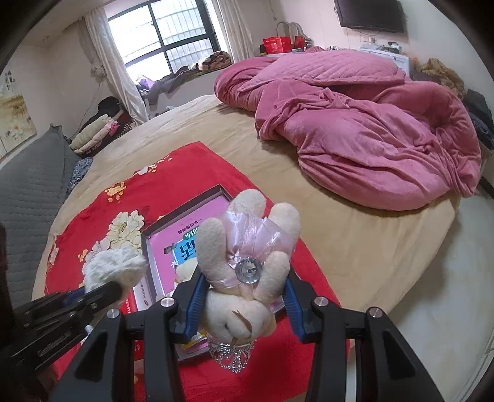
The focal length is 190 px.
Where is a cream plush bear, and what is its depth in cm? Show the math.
Position in the image: (244, 266)
Opposite edges: (196, 255), (285, 278)
Apparent size = sqrt((285 - 196)^2 + (278 - 255)^2) = 92 px
True size: about 5.1 cm
Depth = focal length * true size / apparent size = 190 * 5.1 / 92 = 10.5 cm
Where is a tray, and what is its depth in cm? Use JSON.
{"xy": [182, 213], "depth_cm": 43.1}
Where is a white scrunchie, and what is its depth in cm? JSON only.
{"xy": [111, 269], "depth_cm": 14.3}
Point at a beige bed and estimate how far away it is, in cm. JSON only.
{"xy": [355, 247], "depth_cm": 29.3}
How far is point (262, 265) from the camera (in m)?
0.10
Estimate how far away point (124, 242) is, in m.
0.44
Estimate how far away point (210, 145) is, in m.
0.69
